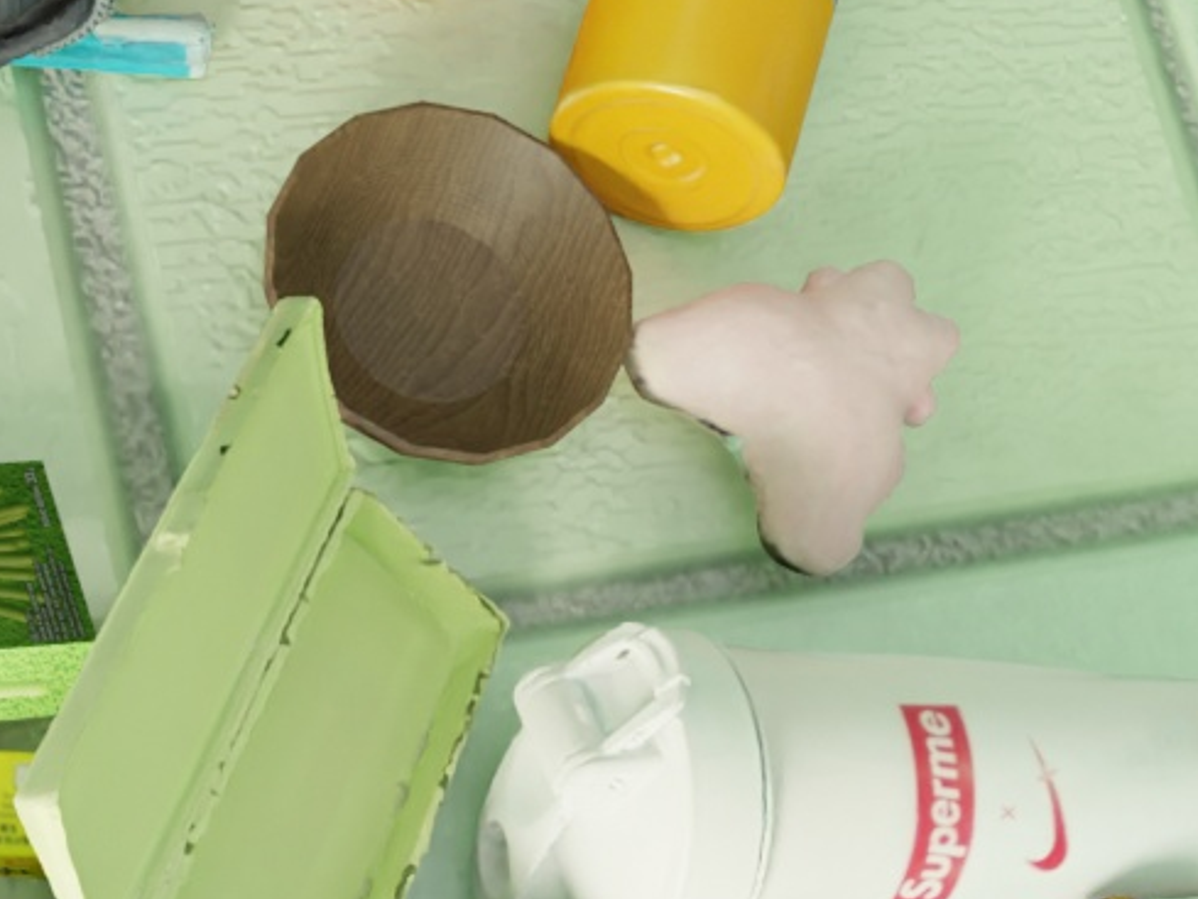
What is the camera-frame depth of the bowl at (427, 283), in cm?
68.7
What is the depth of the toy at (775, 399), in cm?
69.8
